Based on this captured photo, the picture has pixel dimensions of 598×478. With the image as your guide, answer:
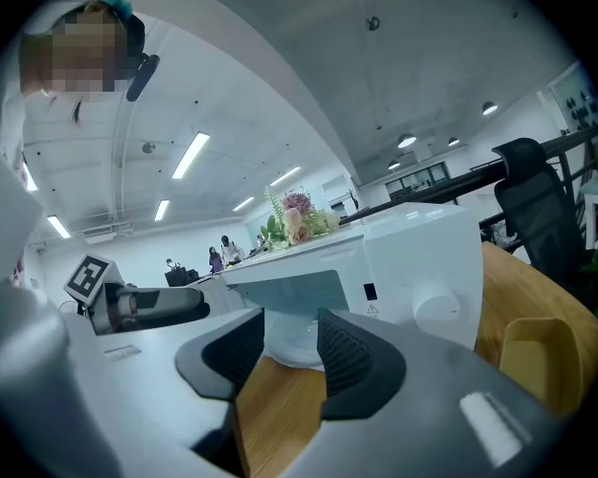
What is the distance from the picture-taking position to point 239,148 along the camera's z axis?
2.97 meters

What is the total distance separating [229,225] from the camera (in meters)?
5.45

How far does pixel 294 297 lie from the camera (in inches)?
20.29

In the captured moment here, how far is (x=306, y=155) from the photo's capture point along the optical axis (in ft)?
13.42

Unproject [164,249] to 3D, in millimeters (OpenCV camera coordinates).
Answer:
(-4201, 355, 3659)

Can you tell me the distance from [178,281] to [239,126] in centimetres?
354.0

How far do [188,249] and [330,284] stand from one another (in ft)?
17.31

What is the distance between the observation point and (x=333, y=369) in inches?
2.94

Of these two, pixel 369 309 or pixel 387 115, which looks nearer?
pixel 369 309

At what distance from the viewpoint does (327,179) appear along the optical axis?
4574 mm

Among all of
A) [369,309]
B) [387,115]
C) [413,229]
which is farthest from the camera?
[387,115]

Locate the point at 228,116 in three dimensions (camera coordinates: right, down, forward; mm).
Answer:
(-1256, -2226, 2072)

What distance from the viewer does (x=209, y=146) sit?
2.52m

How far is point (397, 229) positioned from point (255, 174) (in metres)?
4.80

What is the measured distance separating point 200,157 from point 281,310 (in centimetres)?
367.4

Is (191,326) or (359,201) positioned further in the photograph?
(359,201)

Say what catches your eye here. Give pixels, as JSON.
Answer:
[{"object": "black office chair", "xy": [534, 184]}, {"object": "pale glass turntable plate", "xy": [290, 342]}]

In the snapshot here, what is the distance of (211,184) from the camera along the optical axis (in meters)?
3.75
